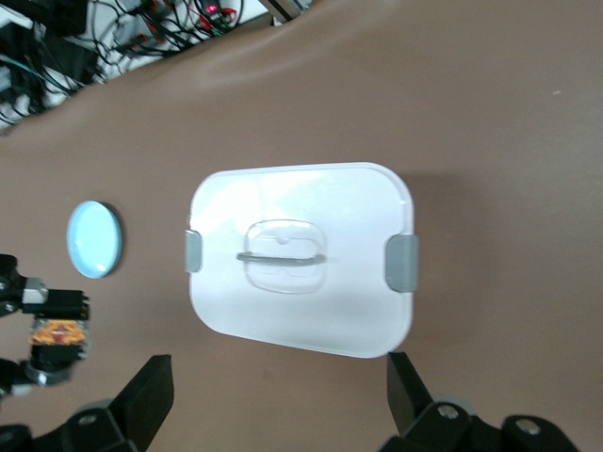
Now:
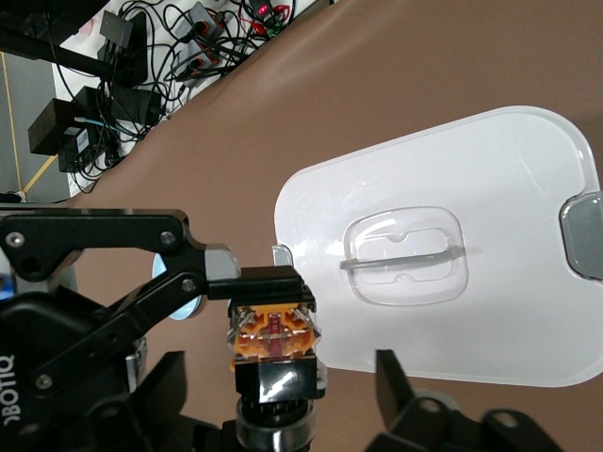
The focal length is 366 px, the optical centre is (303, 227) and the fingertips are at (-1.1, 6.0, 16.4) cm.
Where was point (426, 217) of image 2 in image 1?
[305, 229]
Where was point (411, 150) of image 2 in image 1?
[302, 177]
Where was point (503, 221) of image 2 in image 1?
[352, 243]
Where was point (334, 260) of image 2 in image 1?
[235, 250]
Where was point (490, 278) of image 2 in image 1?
[338, 281]
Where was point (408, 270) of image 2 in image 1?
[286, 267]
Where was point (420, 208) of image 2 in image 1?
[302, 222]
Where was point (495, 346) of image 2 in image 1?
[333, 327]
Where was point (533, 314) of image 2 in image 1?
[359, 309]
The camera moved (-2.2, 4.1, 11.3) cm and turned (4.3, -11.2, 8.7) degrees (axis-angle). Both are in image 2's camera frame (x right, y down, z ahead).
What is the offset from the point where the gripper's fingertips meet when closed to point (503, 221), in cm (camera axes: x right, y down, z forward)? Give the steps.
In image 1: (352, 243)
Lens distortion: small
With the camera's turn undone = (352, 243) rotated by (-4.3, 11.2, -8.7) degrees = (432, 258)
Disparity in x = 432 − 503 = -71 px
Pixels from centre = 432 − 303 = 129 px
Depth = (focal length × move right − pixels from centre × move ahead) / disparity = (366 × (-2.2) − 129 × 11.3) / (-71) = (-805.2 − 1457.7) / (-71) = -2262.9 / (-71) = 31.9 cm
Right of the camera ≈ 17.7 cm
Down from the camera ≈ -0.5 cm
From the fingertips = (right, down, depth) − fingertips = (17.7, -0.5, 31.9) − (-1.1, 6.0, 16.4) = (18.8, -6.5, 15.5) cm
Between the fingers? no
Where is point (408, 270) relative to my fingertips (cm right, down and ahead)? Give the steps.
In image 1: (286, 267)
Lens distortion: small
With the camera's turn undone = (286, 267) rotated by (-4.3, 11.2, -8.7) degrees = (367, 292)
Disparity in x = 367 − 408 = -41 px
Pixels from centre = 367 − 303 = 64 px
Depth = (focal length × move right − pixels from centre × move ahead) / disparity = (366 × (-2.2) − 64 × 11.3) / (-41) = (-805.2 − 723.2) / (-41) = -1528.4 / (-41) = 37.3 cm
Right of the camera = (x − centre x) × depth / focal length = (408 − 303) × 37.3 / 366 = 10.7 cm
Down from the camera = (y − centre y) × depth / focal length = (270 − 227) × 37.3 / 366 = 4.4 cm
From the fingertips = (right, down, depth) − fingertips = (10.7, 4.4, 37.3) − (-1.1, 6.0, 16.4) = (11.8, -1.6, 20.9) cm
Between the fingers? no
